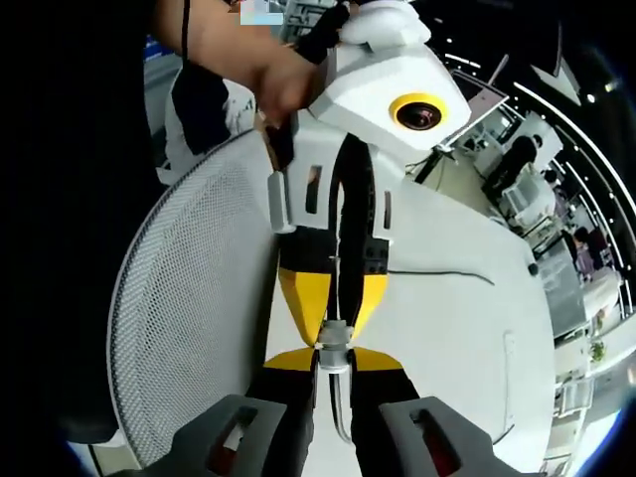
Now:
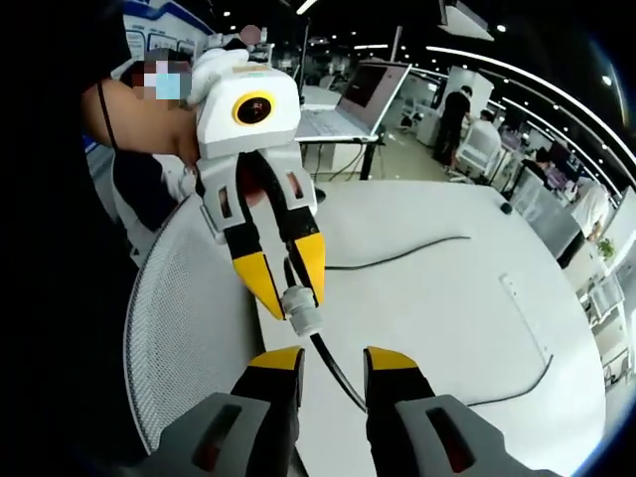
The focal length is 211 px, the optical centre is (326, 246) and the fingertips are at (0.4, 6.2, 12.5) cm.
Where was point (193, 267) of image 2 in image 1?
[228, 204]
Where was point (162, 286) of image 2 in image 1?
[187, 216]
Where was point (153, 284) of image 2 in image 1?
[178, 211]
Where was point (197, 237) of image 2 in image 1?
[242, 175]
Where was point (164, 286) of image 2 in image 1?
[189, 217]
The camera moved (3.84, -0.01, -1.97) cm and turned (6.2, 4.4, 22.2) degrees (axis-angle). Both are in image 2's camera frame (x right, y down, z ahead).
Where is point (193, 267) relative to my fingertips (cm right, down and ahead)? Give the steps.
Same point in image 1: (228, 204)
Lens distortion: too large to triangulate
Depth ≈ 25.1 cm
Right of the camera ≈ -18.6 cm
Down from the camera ≈ 2.9 cm
From the fingertips = (right, down, depth) - fingertips = (-18.6, 2.9, 25.1) - (0.4, 6.2, 12.5) = (-19.0, -3.3, 12.6) cm
Between the fingers? no
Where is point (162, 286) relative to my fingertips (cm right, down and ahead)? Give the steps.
Same point in image 1: (187, 216)
Lens distortion: too large to triangulate
Depth ≈ 19.0 cm
Right of the camera ≈ -19.4 cm
Down from the camera ≈ 4.7 cm
From the fingertips = (right, down, depth) - fingertips = (-19.4, 4.7, 19.0) - (0.4, 6.2, 12.5) = (-19.8, -1.5, 6.5) cm
Between the fingers? no
